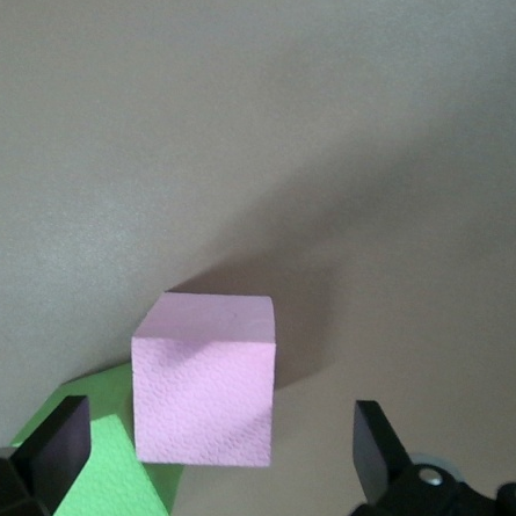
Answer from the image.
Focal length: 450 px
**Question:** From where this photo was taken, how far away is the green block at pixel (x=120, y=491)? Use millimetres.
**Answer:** 209 mm or so.

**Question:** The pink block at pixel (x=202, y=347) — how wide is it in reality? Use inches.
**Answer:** My estimate is 2.3 in.

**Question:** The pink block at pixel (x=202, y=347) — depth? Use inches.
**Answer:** Roughly 7.3 in from the viewpoint.

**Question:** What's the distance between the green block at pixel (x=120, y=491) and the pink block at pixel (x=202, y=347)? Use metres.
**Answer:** About 0.086 m, straight-line.

